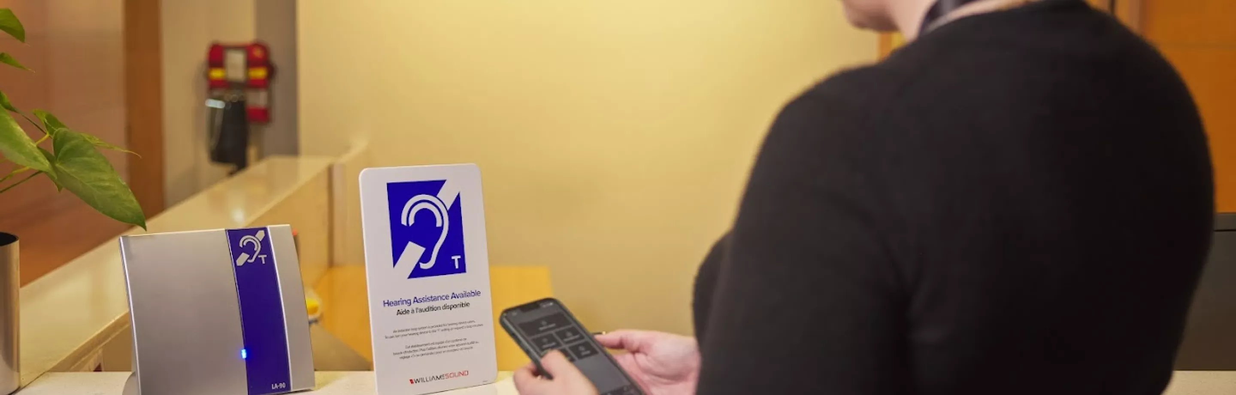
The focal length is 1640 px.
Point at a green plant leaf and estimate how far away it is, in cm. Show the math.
Position in the image: (94, 178)
Opposite edges: (52, 135), (142, 228)
Apparent span = √((142 − 52)² + (228 − 135)²) = 129 px
Physical span ≈ 16.0 cm
Depth = focal length × physical span / apparent span = 1640 × 16.0 / 129 = 203.4 cm
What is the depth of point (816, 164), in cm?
142.2
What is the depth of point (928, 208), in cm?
140.8
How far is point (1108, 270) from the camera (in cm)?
146.1
